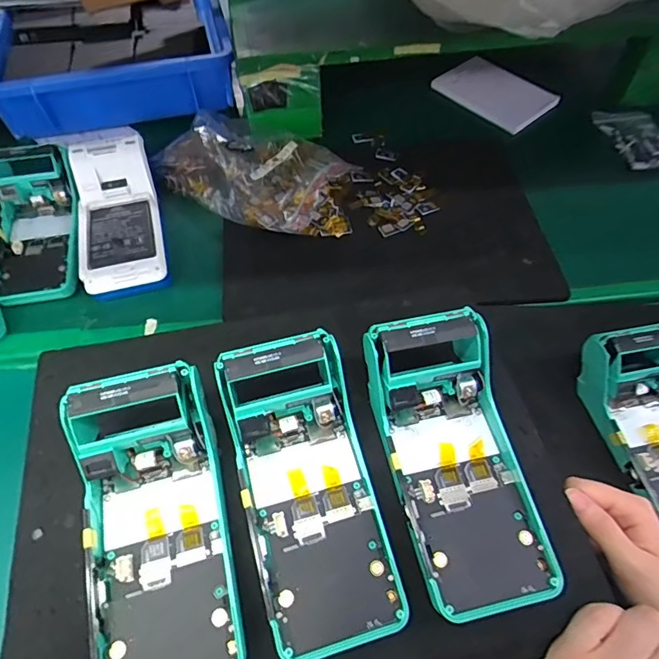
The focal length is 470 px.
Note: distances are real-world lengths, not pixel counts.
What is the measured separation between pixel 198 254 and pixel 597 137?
57.0cm

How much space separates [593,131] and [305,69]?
16.60 inches

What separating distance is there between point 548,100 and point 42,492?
0.730 meters

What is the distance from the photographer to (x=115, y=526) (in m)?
0.282

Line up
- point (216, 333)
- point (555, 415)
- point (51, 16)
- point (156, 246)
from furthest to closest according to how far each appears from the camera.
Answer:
point (51, 16)
point (156, 246)
point (555, 415)
point (216, 333)

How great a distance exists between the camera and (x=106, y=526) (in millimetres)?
282

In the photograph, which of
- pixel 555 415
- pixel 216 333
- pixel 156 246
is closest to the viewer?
pixel 216 333

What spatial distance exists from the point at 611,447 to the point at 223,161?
475 mm

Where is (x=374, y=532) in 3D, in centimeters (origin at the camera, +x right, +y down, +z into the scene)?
(2.7, 12.0, 27.6)

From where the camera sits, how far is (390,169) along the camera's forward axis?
1.854 ft

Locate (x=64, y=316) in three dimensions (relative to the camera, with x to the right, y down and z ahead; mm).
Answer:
(-261, -12, 461)

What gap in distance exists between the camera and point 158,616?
254 mm

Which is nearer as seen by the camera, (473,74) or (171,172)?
(171,172)

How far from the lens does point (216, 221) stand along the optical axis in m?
0.519

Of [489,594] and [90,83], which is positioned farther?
[90,83]

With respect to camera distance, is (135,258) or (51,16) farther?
(51,16)

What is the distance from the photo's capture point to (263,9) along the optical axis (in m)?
0.589

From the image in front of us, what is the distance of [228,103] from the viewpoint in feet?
2.024

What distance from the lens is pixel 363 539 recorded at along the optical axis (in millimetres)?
276

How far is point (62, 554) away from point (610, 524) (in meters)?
0.342

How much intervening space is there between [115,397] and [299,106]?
0.486 metres

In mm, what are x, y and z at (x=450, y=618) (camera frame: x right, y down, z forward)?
(65, 156, 252)

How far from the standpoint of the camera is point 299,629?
25.1cm
